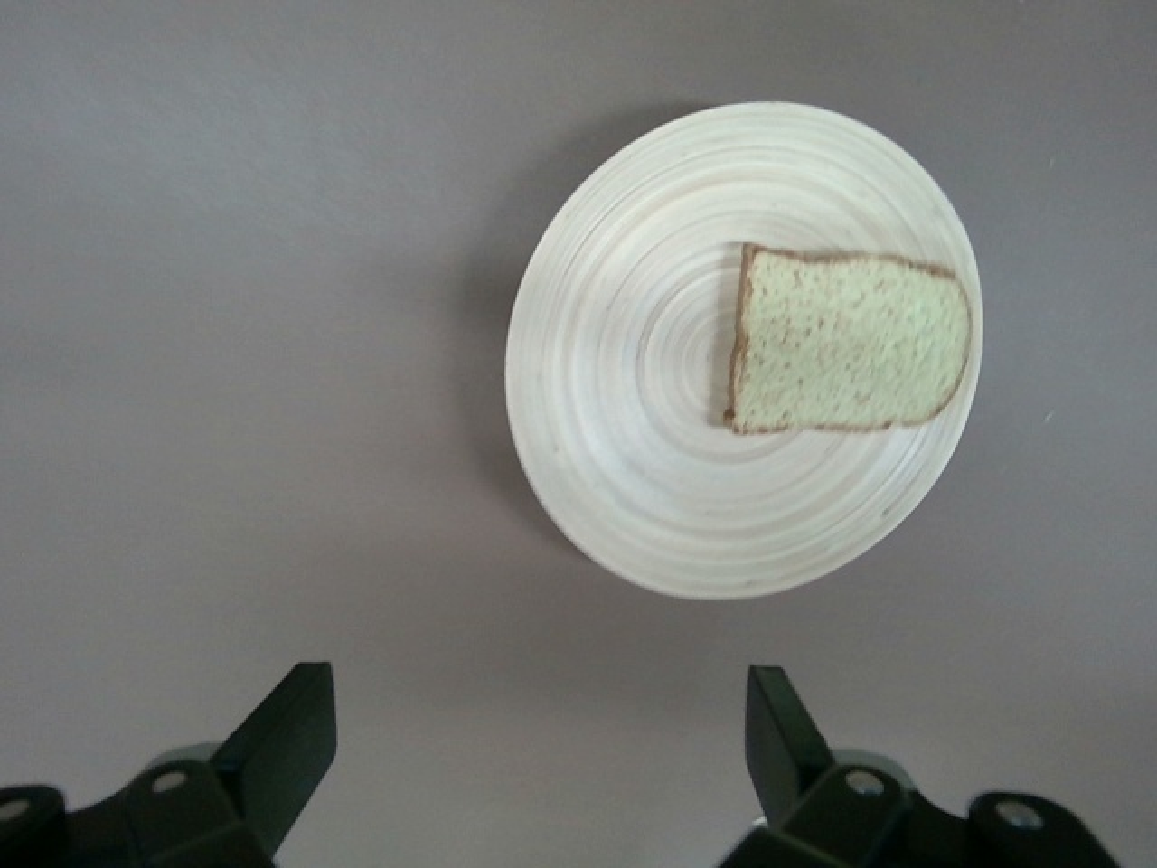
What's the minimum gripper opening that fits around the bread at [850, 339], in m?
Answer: Just about 0.141 m.
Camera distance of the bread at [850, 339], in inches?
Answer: Somewhere near 16.9 in.
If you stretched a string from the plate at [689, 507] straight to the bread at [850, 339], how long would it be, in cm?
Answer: It comes to 14.6 cm.
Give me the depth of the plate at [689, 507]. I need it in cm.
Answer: Looks like 46.2 cm.
